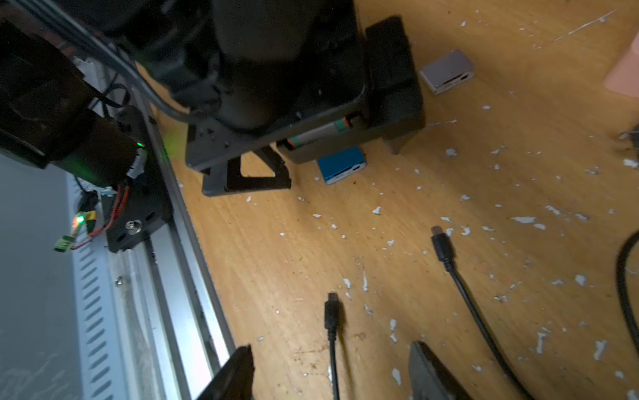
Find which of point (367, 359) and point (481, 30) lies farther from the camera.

Of point (367, 359) and point (481, 30), the more distant from the viewpoint is point (481, 30).

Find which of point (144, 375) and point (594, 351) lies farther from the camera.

Of point (144, 375) and point (594, 351), the more distant from the viewpoint is point (144, 375).

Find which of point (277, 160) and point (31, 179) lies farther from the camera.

Of point (277, 160) and point (31, 179), the more distant from the viewpoint is point (31, 179).

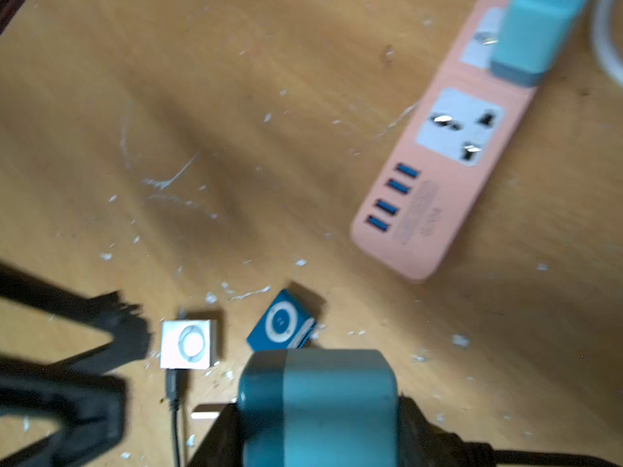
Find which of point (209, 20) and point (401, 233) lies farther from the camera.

Of point (209, 20) and point (401, 233), the more distant from the viewpoint is point (209, 20).

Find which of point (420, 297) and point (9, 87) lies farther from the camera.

Of point (420, 297) and point (9, 87), the more distant from the viewpoint is point (9, 87).

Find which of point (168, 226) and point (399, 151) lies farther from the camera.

Of point (168, 226) and point (399, 151), the more distant from the viewpoint is point (168, 226).

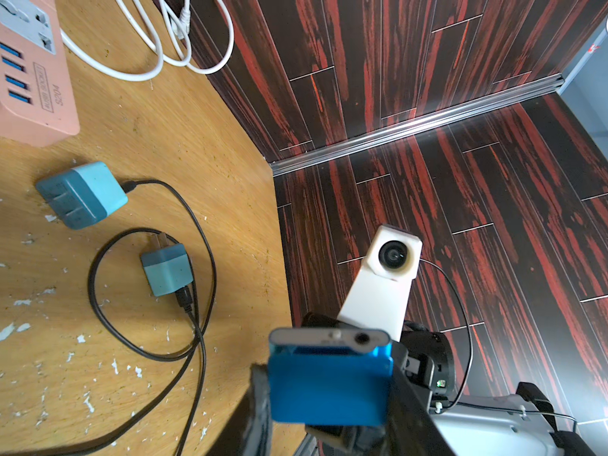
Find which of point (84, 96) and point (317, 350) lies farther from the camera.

Of point (84, 96) and point (317, 350), the more distant from the viewpoint is point (84, 96).

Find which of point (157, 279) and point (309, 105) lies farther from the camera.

Of point (157, 279) and point (309, 105), the more distant from the viewpoint is point (309, 105).

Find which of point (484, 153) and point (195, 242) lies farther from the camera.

Of point (484, 153) and point (195, 242), the more distant from the viewpoint is point (484, 153).

